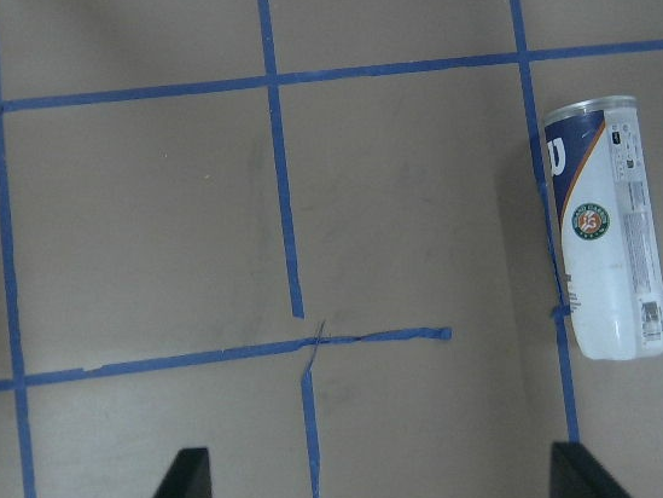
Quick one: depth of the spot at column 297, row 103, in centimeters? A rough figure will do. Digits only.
51
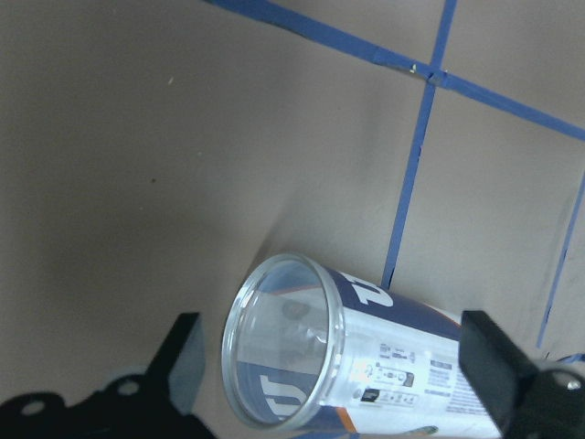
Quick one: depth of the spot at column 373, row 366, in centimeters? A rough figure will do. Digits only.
18
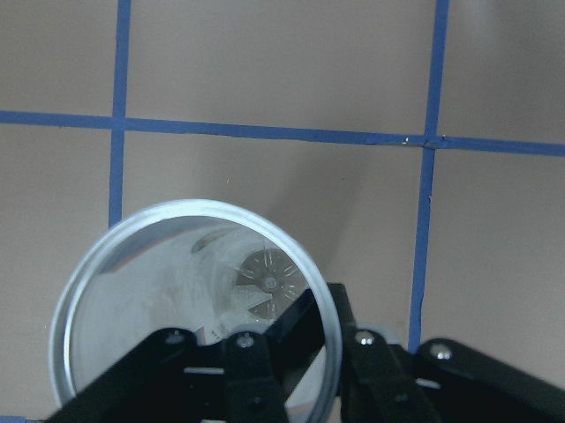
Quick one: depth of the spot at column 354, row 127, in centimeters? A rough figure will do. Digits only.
32
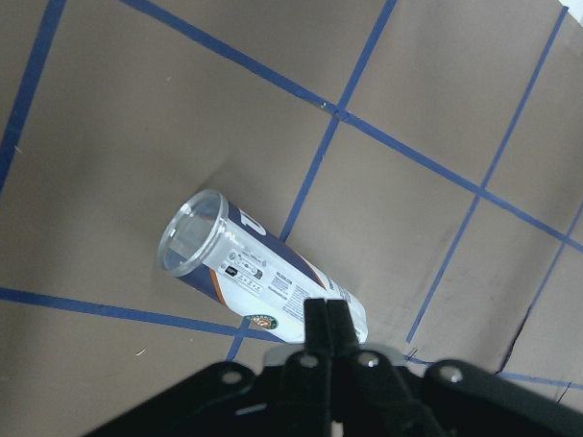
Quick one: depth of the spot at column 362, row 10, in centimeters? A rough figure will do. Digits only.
40
